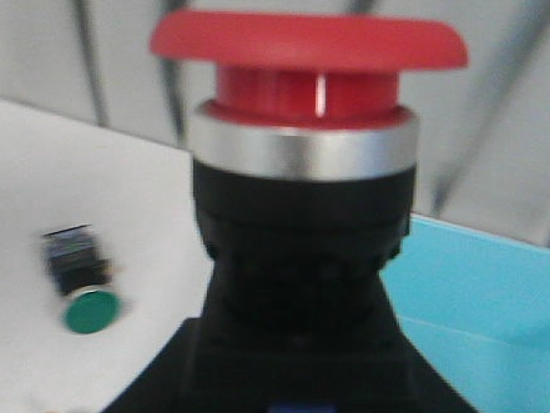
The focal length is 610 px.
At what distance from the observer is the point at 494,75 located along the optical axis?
0.448 meters

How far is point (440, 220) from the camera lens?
0.549m

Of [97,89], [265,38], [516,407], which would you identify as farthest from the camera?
[97,89]

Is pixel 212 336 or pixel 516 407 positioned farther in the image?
pixel 516 407

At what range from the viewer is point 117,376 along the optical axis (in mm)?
417

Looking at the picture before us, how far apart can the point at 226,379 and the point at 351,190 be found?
2.9 cm

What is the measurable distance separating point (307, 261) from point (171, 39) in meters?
0.032

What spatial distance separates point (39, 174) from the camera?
536 millimetres

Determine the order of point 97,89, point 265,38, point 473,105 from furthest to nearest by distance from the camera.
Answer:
point 97,89 > point 473,105 > point 265,38

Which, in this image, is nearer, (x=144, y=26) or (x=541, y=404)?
(x=541, y=404)

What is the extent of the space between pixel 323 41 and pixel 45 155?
52.6cm

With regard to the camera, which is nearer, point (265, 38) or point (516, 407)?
point (265, 38)

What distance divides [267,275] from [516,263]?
0.368 meters

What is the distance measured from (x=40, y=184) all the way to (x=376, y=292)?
19.21 inches

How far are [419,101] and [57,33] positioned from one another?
298 millimetres

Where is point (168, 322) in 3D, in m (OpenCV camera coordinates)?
(-0.078, 0.085, 0.452)

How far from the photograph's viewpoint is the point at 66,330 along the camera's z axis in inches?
17.19

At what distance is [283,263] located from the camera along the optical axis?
0.266 ft

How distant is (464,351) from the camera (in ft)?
1.505

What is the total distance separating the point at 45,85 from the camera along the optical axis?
0.566 metres

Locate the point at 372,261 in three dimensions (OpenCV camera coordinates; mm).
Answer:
(13, 7, 83)

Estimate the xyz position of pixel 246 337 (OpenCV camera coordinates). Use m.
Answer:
(-0.004, 0.018, 0.086)

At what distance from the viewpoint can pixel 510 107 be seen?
0.444 m
